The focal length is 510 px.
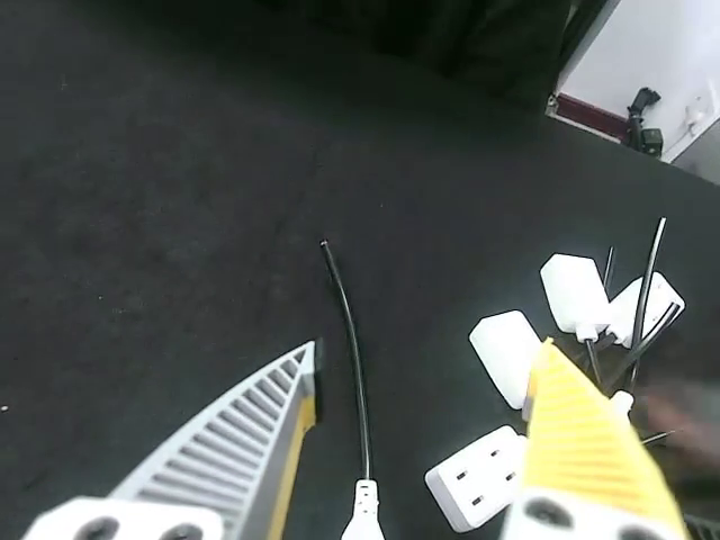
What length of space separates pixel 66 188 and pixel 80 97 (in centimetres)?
7.3

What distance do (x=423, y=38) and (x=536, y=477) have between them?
401mm

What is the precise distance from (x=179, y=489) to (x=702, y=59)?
1822 mm

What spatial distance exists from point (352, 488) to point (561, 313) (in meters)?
0.163

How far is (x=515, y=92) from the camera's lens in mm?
438

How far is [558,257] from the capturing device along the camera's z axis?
0.320m

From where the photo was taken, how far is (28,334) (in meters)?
0.238

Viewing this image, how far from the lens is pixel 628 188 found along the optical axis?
401 mm

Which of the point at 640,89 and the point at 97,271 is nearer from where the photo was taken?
the point at 97,271

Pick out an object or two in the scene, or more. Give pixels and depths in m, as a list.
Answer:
- black table (170, 168): 0.308 m

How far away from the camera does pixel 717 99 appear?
1.296 meters

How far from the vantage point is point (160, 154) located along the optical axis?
31.1 cm

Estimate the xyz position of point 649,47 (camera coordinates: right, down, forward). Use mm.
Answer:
(887, -638, 1507)

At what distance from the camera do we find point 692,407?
0.303 metres

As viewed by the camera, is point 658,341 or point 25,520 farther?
point 658,341

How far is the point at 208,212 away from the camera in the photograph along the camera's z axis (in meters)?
0.297

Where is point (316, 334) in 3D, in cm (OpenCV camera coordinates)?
(-1.7, 3.7, 27.2)
